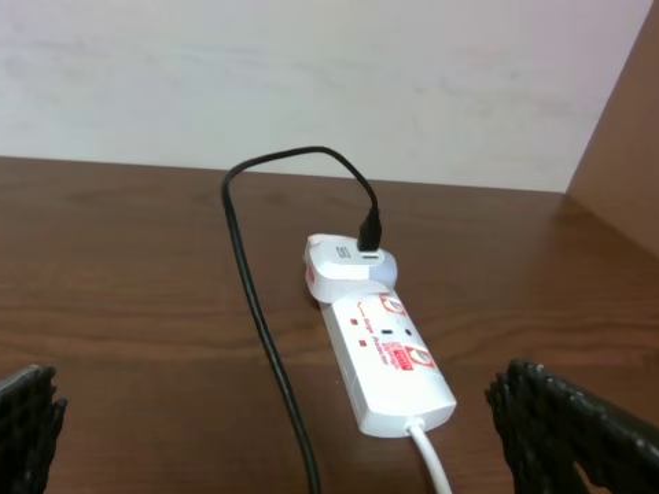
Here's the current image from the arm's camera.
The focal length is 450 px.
The arm's lateral step to align the jaws with the socket at column 386, row 360 is 3.2 in to the right.
The forward offset of the socket at column 386, row 360 from the gripper's fingertips along the approach axis is 6.8 in.
The remaining forward travel before the fingers are even with the charger at column 269, row 342 is 8.3 in.
